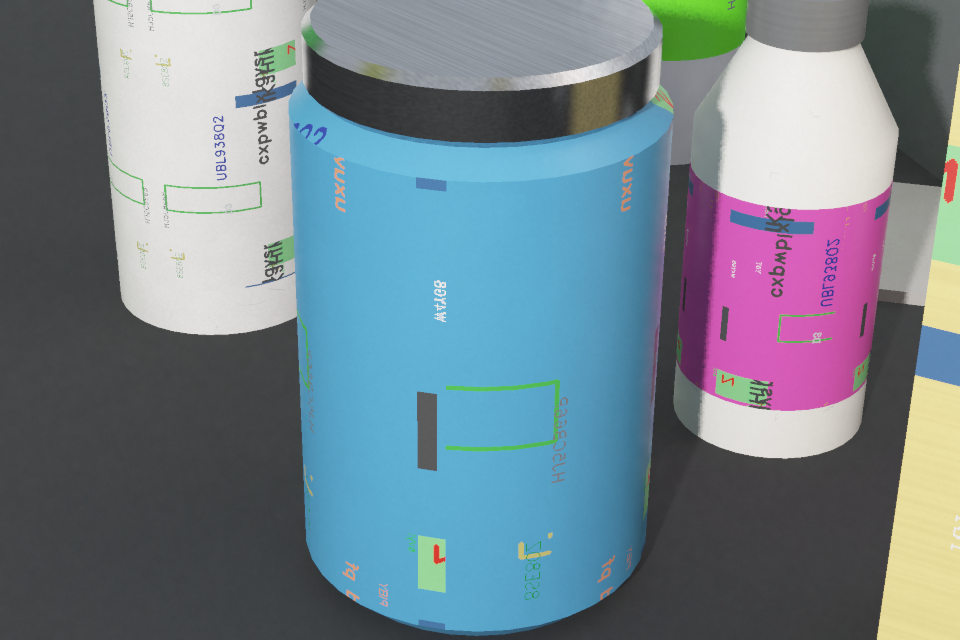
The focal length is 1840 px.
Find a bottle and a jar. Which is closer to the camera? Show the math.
Bottle: pixel (785, 235), depth ~ 46.5 cm
Jar: pixel (478, 301), depth ~ 38.0 cm
Comparison: 38.0 < 46.5
Closer: jar
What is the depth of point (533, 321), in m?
0.384
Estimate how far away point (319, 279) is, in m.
0.398
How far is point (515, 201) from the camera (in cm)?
37.0
